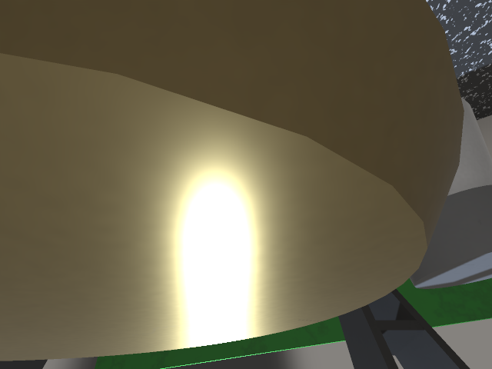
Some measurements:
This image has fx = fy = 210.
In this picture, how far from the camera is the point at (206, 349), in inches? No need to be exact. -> 20 inches
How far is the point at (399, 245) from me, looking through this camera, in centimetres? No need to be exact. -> 1 centimetre
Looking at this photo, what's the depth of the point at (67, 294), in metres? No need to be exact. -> 0.01 metres
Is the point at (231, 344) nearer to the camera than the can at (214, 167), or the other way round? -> the can at (214, 167)
